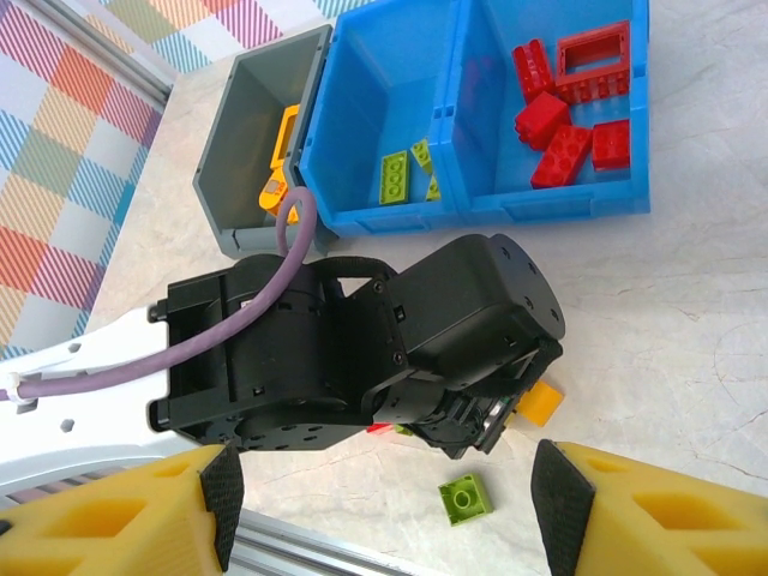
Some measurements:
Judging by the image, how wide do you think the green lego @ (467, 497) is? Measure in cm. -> 4 centimetres
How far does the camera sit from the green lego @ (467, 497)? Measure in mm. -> 376 millimetres
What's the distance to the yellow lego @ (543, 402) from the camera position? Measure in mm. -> 374 millimetres
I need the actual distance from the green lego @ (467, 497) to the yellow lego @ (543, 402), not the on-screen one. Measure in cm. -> 10 centimetres
